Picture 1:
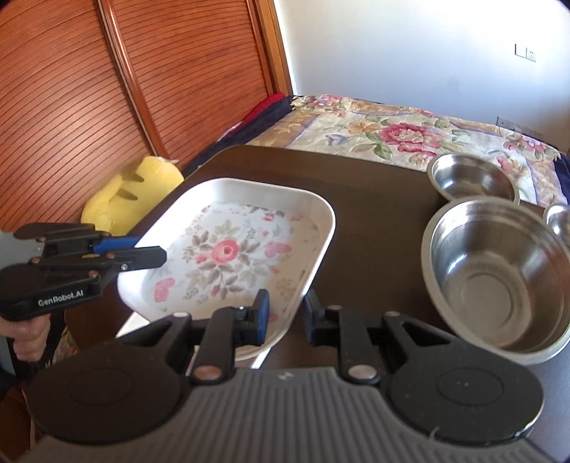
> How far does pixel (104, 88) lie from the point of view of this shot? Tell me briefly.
The depth of pixel (104, 88) is 59.3 centimetres.
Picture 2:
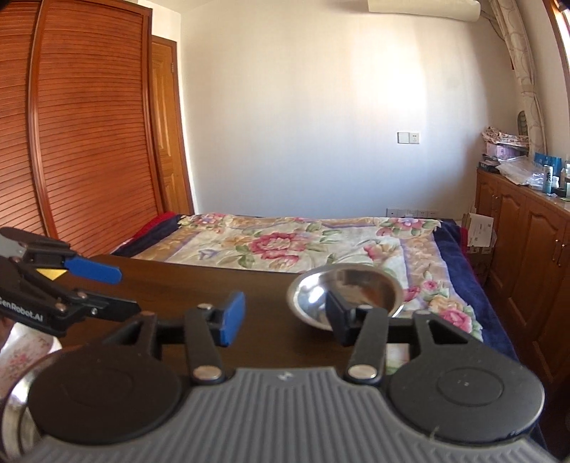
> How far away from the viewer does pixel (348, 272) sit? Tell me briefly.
The distance between the lens and pixel (348, 272) is 32.3 centimetres.
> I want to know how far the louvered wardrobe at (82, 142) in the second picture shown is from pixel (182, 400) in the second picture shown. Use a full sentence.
Between the louvered wardrobe at (82, 142) in the second picture shown and pixel (182, 400) in the second picture shown, the distance is 125.1 centimetres.
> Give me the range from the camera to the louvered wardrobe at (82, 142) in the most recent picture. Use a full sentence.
From where the picture was taken, the louvered wardrobe at (82, 142) in the most recent picture is about 83.8 centimetres away.
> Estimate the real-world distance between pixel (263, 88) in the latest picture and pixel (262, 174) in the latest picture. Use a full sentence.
Measured in 3D, the distance from pixel (263, 88) in the latest picture to pixel (262, 174) in the latest picture is 72.6 centimetres.
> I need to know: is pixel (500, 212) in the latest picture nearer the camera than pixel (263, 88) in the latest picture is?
Yep
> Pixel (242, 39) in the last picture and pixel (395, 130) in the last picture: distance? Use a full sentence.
The 3D distance between pixel (242, 39) in the last picture and pixel (395, 130) in the last picture comes to 148.1 centimetres.
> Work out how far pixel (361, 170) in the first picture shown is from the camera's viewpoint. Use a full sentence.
The distance from the camera to pixel (361, 170) in the first picture shown is 37.6 centimetres.
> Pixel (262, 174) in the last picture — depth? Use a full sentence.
The camera depth at pixel (262, 174) in the last picture is 216.8 centimetres.
